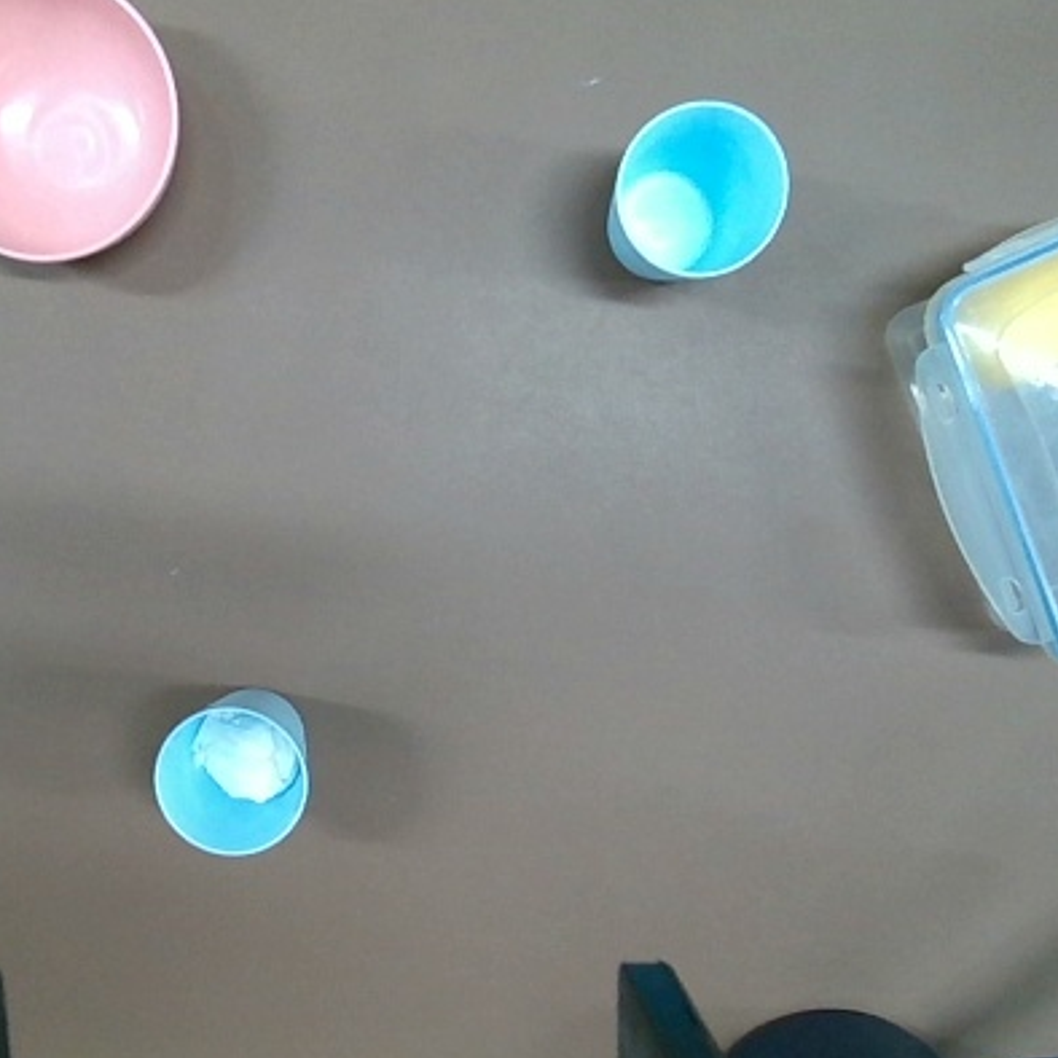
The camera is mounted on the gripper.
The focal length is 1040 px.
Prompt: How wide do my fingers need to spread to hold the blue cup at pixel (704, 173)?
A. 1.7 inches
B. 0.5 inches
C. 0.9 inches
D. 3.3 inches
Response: D.

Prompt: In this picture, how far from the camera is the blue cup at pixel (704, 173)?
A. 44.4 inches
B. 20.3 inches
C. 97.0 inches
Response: B.

